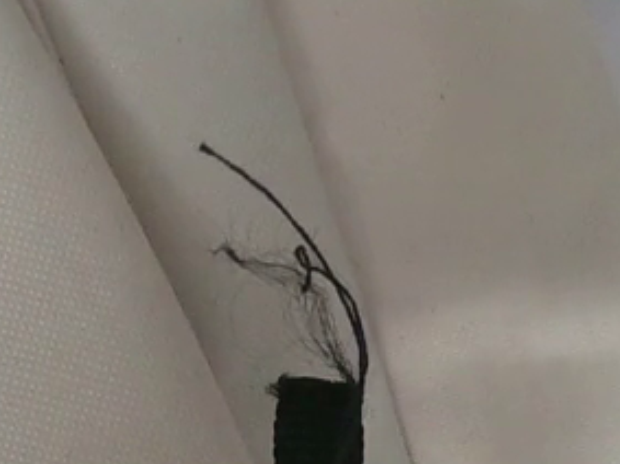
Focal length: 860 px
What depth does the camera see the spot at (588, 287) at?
17.3 centimetres
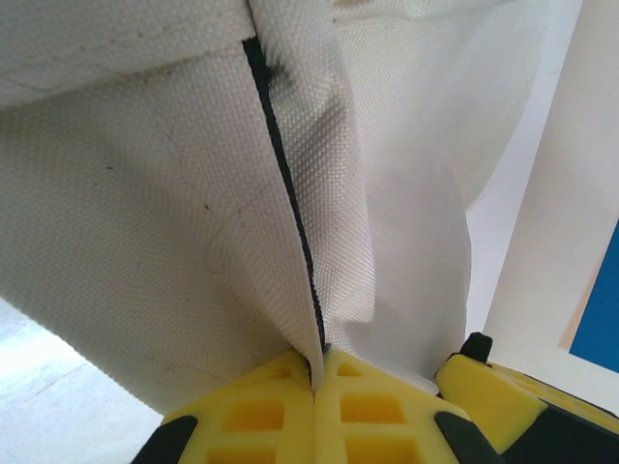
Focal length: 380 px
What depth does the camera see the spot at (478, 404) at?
13.8 centimetres
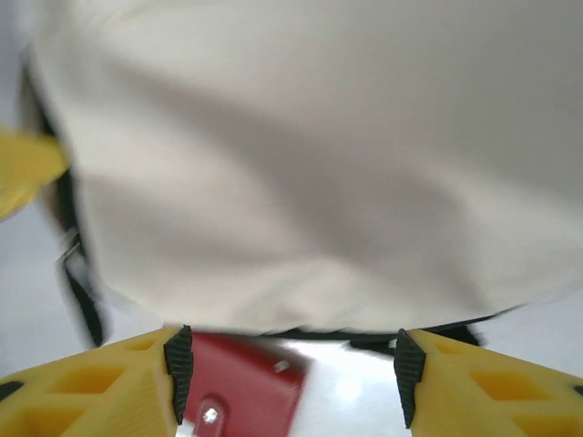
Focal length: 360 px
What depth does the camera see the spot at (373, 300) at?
17.0 centimetres
